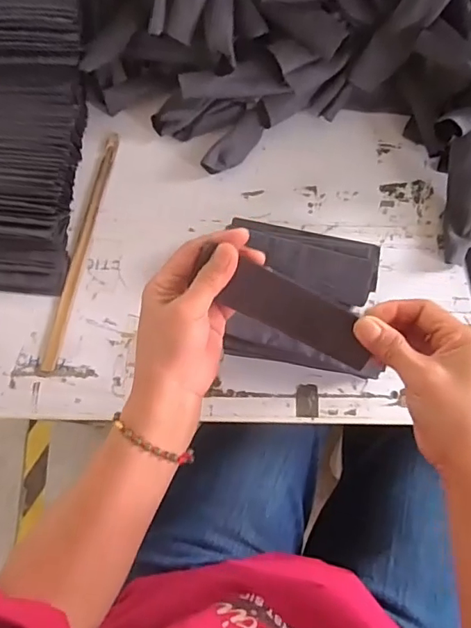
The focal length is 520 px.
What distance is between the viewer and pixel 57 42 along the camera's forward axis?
0.535 m

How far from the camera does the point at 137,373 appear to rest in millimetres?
380

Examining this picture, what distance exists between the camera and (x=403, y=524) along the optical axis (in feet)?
1.845

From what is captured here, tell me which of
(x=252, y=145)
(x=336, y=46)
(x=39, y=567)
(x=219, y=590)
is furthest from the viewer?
(x=252, y=145)

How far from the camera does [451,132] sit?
48.8 cm

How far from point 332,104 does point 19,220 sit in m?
0.360

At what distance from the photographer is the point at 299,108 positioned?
0.562m

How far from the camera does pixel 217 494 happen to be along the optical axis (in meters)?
0.540

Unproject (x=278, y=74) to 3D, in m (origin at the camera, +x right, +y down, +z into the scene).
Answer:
(0.044, -0.249, 0.536)

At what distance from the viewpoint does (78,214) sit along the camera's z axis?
0.563 m

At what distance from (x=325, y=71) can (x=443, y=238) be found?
217 millimetres

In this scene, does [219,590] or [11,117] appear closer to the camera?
[219,590]

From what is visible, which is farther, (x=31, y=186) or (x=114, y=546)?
(x=31, y=186)

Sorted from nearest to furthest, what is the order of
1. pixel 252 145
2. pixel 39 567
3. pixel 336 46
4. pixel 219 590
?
pixel 39 567, pixel 219 590, pixel 336 46, pixel 252 145

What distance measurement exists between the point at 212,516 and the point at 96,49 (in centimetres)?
50.5

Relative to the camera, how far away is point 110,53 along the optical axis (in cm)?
55.2

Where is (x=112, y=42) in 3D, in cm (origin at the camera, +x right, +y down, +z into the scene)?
(-13.0, -28.9, 55.0)

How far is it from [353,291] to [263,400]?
139 millimetres

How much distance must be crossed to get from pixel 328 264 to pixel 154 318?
200 mm

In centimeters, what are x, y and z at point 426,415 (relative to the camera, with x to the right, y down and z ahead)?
(12.9, 6.8, 34.7)

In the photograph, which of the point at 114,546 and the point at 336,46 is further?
the point at 336,46

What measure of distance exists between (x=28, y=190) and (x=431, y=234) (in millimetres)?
433

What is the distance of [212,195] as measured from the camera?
0.568m
